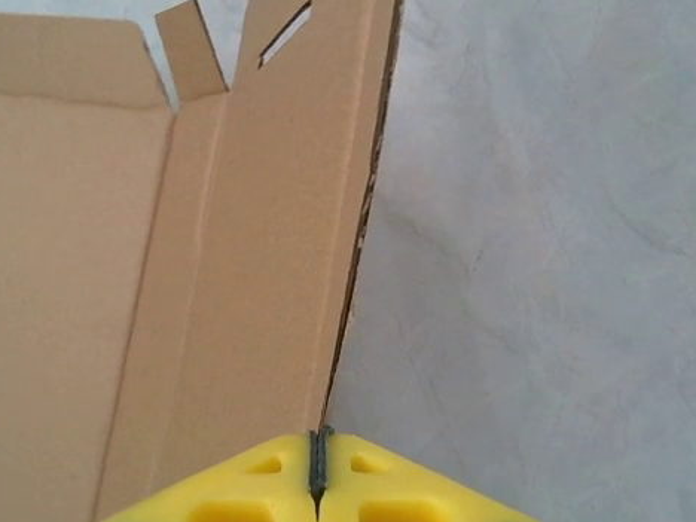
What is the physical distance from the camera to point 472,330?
383 mm

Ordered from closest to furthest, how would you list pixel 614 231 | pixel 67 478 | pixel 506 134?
pixel 67 478
pixel 614 231
pixel 506 134

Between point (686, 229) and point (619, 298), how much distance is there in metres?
0.08

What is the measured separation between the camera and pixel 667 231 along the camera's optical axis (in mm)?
417

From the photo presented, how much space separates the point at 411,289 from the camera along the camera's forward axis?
1.291 feet

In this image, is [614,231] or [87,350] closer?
[87,350]

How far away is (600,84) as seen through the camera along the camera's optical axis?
47.2 cm

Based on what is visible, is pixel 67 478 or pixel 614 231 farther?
pixel 614 231

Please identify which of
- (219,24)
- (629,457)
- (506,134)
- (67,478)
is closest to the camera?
(67,478)

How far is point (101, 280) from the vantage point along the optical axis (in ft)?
1.07

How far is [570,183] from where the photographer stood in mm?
432

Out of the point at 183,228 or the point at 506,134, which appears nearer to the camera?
the point at 183,228

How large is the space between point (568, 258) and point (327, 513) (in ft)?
1.23

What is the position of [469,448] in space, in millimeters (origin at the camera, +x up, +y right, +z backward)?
(-111, 71, -352)

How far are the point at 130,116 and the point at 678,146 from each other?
1.292 feet

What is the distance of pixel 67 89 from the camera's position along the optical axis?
364 mm

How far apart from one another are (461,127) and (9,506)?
1.262 ft

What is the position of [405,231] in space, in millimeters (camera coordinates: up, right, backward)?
(21, 39, -412)

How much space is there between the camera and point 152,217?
1.098ft

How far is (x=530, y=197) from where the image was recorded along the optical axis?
42.6 cm

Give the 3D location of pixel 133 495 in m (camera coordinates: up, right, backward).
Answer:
(-0.113, -0.103, -0.274)

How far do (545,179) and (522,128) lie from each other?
0.05m

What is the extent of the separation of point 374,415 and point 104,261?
185 mm
